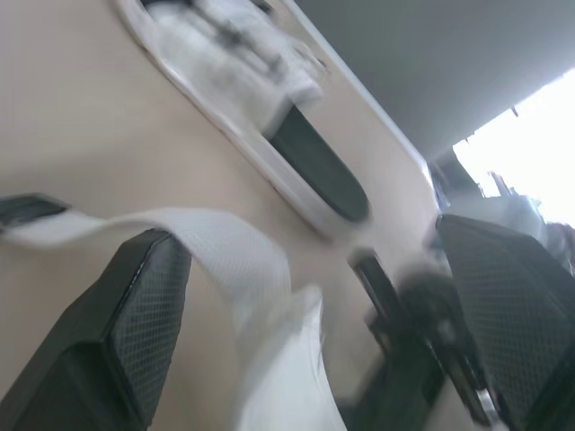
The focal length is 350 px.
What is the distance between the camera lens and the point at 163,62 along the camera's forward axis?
0.25 m

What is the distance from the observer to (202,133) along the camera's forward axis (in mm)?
261

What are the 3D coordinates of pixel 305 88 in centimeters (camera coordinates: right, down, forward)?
(1.2, -9.6, 26.7)

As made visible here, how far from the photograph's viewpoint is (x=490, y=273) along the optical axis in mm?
77

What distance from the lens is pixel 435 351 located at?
0.601 ft

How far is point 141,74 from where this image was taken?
0.25m

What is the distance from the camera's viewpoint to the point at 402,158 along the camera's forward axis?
686mm

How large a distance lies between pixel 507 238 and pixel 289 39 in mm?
241

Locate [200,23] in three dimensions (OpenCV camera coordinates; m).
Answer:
(-0.061, -0.131, 0.240)

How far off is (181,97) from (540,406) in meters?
0.27

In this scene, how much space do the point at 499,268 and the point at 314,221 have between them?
21.3cm

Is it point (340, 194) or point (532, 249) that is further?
point (340, 194)

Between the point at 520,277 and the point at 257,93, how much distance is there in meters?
0.22

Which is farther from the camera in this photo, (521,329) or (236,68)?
(236,68)

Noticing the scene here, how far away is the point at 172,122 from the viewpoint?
9.62 inches

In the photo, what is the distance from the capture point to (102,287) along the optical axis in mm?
66

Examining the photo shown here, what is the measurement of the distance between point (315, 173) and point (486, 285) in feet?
0.69

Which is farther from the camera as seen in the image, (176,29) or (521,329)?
(176,29)

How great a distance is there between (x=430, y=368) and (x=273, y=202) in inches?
6.11

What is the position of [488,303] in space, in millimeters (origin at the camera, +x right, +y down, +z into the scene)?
(44, 20, 78)

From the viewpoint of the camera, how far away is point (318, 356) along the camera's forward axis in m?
0.11
